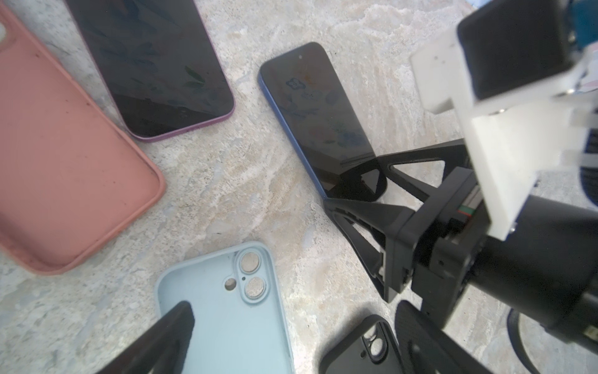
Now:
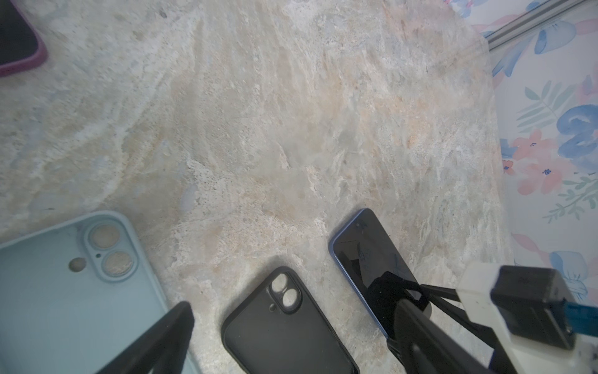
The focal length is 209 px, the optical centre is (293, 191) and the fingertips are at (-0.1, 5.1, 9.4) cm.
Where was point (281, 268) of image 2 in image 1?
[373, 317]
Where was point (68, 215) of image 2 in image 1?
[228, 240]
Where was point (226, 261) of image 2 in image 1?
[329, 300]
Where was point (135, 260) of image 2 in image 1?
[267, 286]
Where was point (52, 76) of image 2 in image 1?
[234, 126]
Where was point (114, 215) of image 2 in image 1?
[258, 245]
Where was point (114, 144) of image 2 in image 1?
[264, 184]
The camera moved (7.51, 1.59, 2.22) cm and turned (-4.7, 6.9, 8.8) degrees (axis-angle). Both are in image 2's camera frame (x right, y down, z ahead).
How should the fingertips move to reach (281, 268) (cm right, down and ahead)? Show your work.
Same point in image 1: (373, 317)
Lens distortion: small
Corrected for the turn = (373, 317) rotated by (4.7, -6.9, -8.8) degrees = (358, 280)
Parallax in x = 358 - 281 = 77 px
Pixels from centre = 358 - 293 = 65 px
Depth = (focal length * move right - pixels from centre * move ahead) / parallax = (209 * 7.51 - 65 * 2.22) / 77 = (1569.59 - 144.3) / 77 = 1425.29 / 77 = 18.5 cm
Right of the camera: about -1.1 cm
Down from the camera: about 6.4 cm
Offset = (right, down, depth) - fingertips = (-1.1, 6.4, 18.5) - (-0.1, 5.1, 9.4) = (-1.0, 1.3, 9.1) cm
Would closing now pinch that exact spot? no
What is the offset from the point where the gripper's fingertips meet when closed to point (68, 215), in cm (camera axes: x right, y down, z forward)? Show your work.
Same point in image 1: (228, 240)
Lens distortion: small
Corrected for the turn = (228, 240) rotated by (4.7, -6.9, -8.8) degrees = (208, 235)
Parallax in x = 208 - 68 = 140 px
Pixels from centre = 208 - 293 = -85 px
Depth = (focal length * move right - pixels from centre * move ahead) / parallax = (209 * 7.51 - (-85) * 2.22) / 140 = (1569.59 - (-188.7)) / 140 = 1758.29 / 140 = 12.6 cm
Right of the camera: about -13.6 cm
Down from the camera: about 1.3 cm
Offset = (right, down, depth) - fingertips = (-13.6, 1.3, 12.6) - (-0.1, 5.1, 9.4) = (-13.5, -3.8, 3.2) cm
Would closing now pinch that exact spot? no
